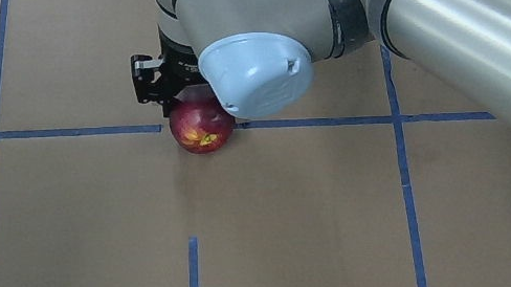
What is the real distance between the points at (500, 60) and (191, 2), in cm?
23.2
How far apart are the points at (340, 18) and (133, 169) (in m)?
0.384
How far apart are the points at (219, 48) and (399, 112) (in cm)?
41.4
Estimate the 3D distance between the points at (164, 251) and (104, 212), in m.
0.084
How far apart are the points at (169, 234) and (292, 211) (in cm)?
14.3
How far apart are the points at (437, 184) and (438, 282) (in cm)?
11.2
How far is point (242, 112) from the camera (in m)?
0.556
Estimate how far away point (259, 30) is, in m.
0.528
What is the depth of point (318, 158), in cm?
86.2
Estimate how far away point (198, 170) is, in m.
0.863
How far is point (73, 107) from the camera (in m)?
0.905
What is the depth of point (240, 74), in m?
0.525
